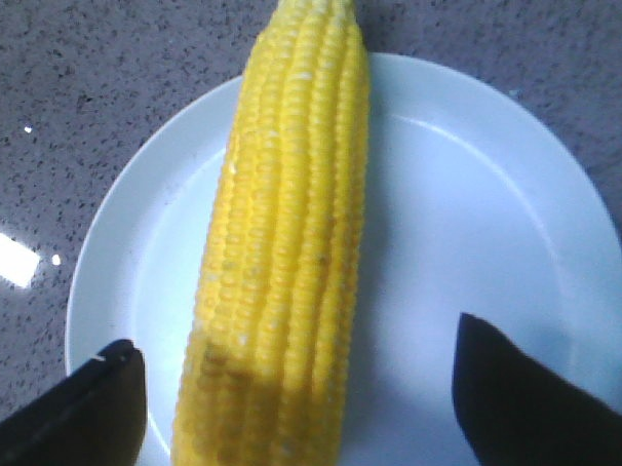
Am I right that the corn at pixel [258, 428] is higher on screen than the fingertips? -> No.
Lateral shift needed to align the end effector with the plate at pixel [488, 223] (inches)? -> Around 2.5 in to the right.
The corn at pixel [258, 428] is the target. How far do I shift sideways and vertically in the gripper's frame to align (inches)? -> Move 0.5 in to the left and 0.8 in down.
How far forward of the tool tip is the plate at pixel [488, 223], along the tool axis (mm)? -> About 65 mm.
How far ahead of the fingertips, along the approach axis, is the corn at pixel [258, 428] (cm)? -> Looks like 0.6 cm.
